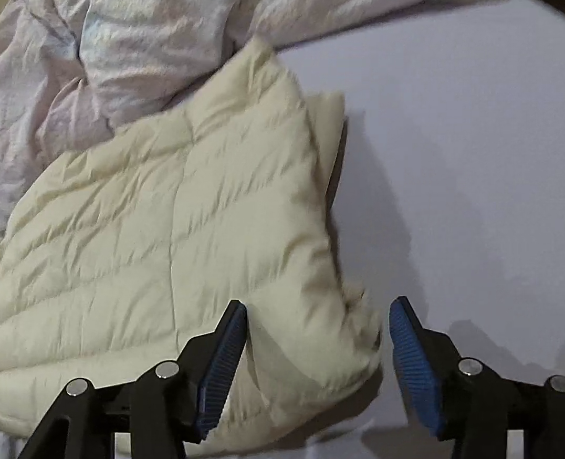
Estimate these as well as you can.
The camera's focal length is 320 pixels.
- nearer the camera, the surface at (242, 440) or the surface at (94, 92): surface at (242, 440)
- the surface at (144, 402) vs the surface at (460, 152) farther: surface at (460, 152)
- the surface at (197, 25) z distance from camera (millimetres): 321
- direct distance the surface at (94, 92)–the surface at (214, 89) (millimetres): 267
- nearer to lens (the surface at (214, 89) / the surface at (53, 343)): surface at (53, 343)
